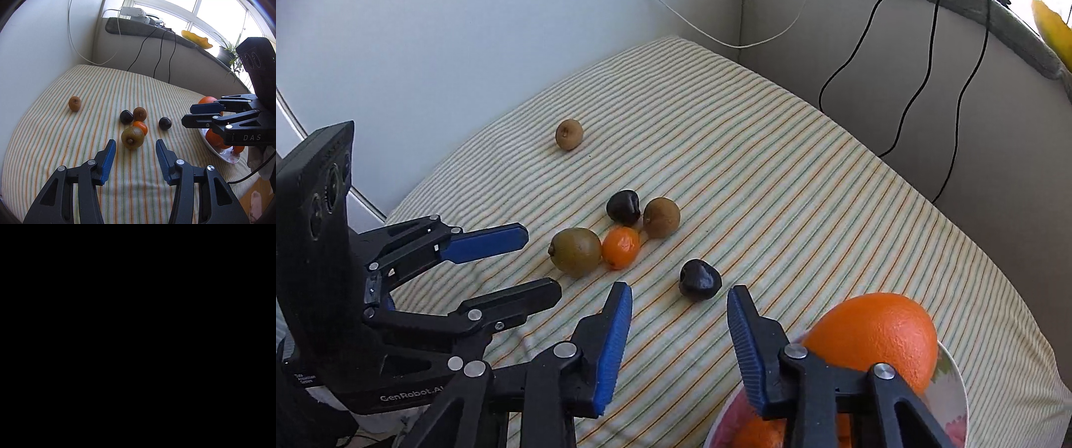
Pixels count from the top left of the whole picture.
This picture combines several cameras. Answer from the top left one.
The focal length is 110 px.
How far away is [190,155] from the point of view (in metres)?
0.162

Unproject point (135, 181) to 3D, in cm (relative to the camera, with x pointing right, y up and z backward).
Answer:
(-0.1, -8.7, -11.5)

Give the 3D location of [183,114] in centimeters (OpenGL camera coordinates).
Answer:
(12.1, -0.2, -24.7)

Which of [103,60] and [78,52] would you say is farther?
[103,60]

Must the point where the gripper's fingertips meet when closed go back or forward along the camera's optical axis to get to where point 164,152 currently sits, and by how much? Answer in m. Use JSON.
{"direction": "back", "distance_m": 0.038}

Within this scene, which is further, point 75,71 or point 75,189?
point 75,71

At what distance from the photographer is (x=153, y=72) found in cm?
46.5

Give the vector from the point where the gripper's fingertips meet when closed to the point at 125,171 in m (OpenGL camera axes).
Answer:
(-0.014, -0.040, 0.007)

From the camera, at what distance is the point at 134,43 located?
1.240 ft

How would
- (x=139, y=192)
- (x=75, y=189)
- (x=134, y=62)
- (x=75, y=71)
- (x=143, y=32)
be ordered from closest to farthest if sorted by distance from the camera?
(x=75, y=189) < (x=139, y=192) < (x=75, y=71) < (x=143, y=32) < (x=134, y=62)

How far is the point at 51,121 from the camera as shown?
13.9 cm

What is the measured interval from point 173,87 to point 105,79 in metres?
0.220

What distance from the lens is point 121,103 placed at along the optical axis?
0.715 ft

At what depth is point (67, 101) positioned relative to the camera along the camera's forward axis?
181 millimetres

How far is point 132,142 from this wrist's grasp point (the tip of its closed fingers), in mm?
5

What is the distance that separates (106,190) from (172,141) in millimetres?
137

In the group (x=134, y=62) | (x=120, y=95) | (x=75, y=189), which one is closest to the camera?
(x=75, y=189)

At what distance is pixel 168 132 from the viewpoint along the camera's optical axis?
0.195 metres

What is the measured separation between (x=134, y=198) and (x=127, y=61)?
18.78 inches

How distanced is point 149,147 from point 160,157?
6.5 cm

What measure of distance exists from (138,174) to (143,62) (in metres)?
0.440

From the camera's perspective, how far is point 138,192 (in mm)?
105

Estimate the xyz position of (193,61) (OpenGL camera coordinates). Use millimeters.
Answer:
(287, 261, -419)

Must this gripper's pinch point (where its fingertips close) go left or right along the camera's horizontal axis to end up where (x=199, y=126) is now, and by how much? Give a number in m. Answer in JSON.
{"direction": "right", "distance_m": 0.078}

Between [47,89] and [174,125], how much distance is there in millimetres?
310

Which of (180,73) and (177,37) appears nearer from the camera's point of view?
(177,37)

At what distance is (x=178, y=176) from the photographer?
65 mm
